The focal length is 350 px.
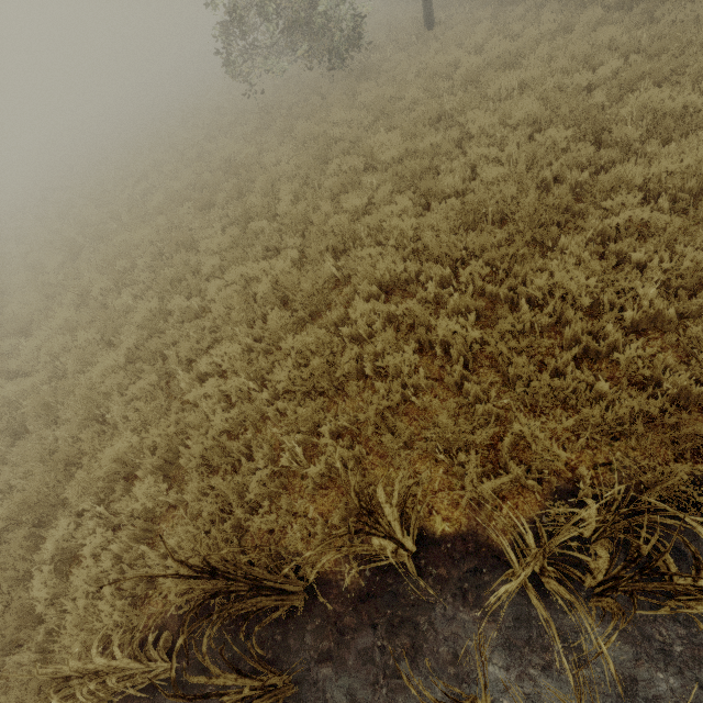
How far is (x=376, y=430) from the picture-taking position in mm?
4027

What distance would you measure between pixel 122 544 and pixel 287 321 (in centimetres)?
373

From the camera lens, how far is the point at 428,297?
5.14 m

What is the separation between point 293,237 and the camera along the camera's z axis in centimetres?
779

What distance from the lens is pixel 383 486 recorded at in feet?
13.0

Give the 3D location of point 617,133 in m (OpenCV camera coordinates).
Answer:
(4.33, -3.54, 5.71)

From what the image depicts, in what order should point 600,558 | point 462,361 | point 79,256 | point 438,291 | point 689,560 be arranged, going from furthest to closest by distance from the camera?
point 79,256 → point 438,291 → point 462,361 → point 689,560 → point 600,558

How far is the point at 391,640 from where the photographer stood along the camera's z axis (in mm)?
3129

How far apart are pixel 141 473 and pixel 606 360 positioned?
6.12 metres

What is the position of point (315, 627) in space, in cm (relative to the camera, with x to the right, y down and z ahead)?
(-34, 266, 339)

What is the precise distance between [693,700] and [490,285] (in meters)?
4.20

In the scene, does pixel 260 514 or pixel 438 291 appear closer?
pixel 260 514

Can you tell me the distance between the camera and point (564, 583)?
2945 mm

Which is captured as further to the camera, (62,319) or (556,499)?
(62,319)

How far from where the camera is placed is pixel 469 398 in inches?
158

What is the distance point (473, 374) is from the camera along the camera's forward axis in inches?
175

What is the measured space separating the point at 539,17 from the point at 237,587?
16021mm

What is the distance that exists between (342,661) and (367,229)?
625 centimetres

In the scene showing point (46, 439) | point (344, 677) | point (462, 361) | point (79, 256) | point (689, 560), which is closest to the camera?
point (689, 560)

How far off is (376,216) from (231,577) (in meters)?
5.87

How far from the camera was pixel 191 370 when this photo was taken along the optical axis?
6.53 meters

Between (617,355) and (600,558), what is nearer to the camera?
(600,558)

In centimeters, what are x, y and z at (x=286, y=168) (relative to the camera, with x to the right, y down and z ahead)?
(-190, -531, 1020)
